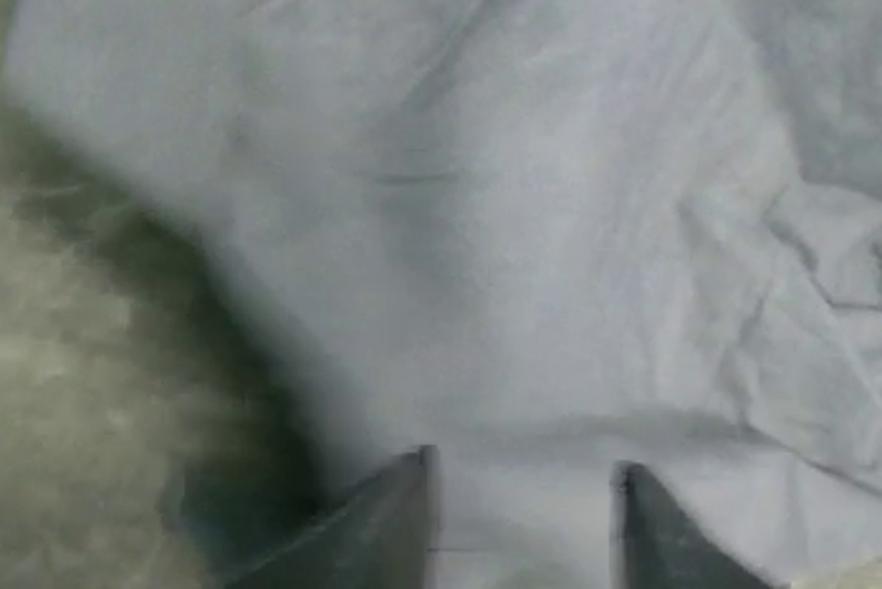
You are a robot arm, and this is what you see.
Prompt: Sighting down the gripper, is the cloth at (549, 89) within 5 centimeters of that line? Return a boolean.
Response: False

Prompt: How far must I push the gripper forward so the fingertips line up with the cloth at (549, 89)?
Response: Around 21.1 centimeters forward.

